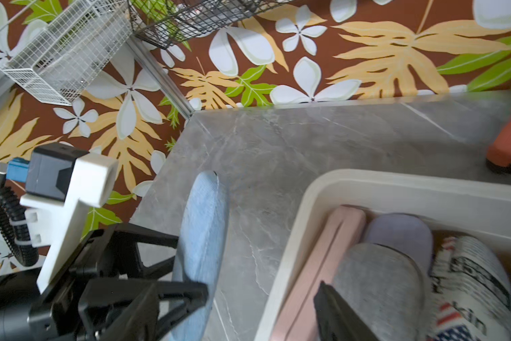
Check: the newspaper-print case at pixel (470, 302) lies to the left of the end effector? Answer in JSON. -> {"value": false}
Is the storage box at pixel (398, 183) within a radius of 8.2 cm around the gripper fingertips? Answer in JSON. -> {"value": false}
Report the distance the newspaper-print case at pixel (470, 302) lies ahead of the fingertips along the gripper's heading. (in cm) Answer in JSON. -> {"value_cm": 4.9}
